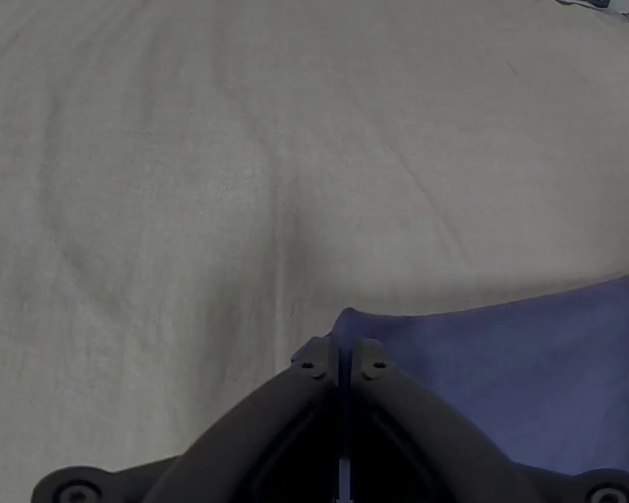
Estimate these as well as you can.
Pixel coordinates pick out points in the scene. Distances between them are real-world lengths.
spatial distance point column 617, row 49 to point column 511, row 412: 74.0 cm
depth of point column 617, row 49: 50.9 cm
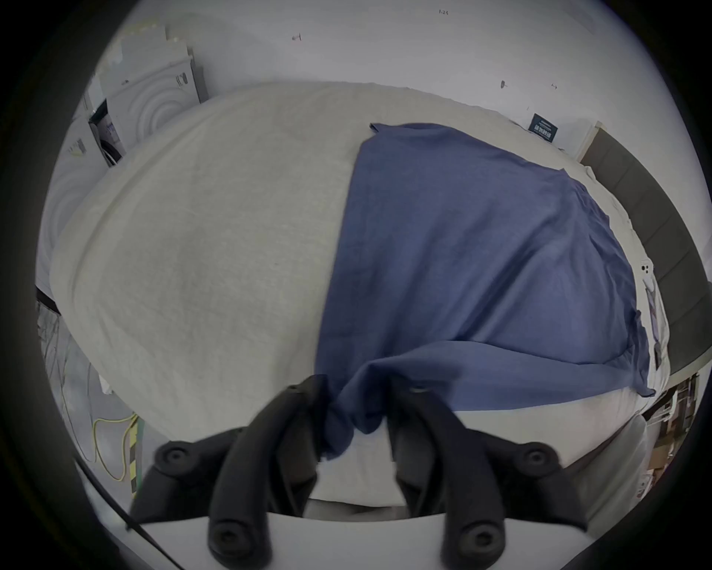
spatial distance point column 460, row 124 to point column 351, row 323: 51.4 cm
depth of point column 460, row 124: 35.7 cm
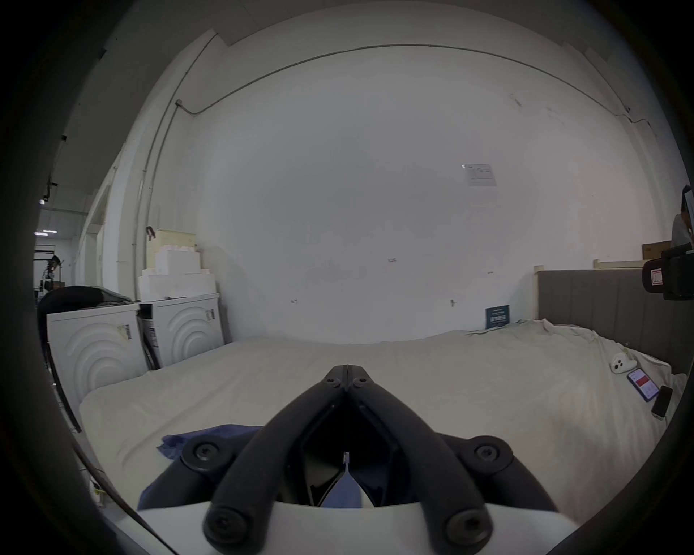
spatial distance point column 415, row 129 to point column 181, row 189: 228.7 cm
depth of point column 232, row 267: 141.6 cm
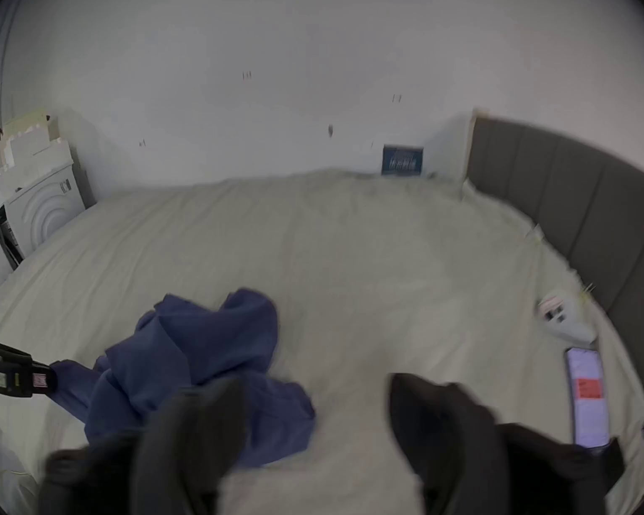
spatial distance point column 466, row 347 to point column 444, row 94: 100.1 cm
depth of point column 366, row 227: 50.5 cm
